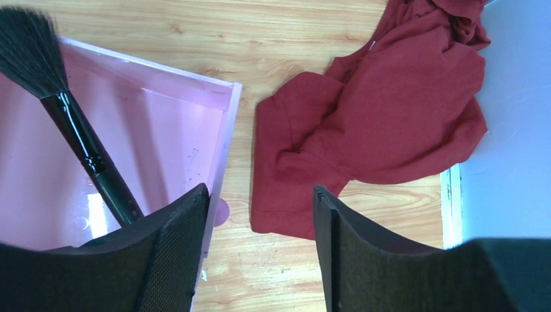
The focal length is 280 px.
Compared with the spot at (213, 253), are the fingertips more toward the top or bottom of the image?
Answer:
top
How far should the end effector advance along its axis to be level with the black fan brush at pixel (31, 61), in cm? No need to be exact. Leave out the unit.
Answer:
3
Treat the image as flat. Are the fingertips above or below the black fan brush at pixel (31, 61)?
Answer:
below
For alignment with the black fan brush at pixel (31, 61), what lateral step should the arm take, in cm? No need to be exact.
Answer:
left: 10
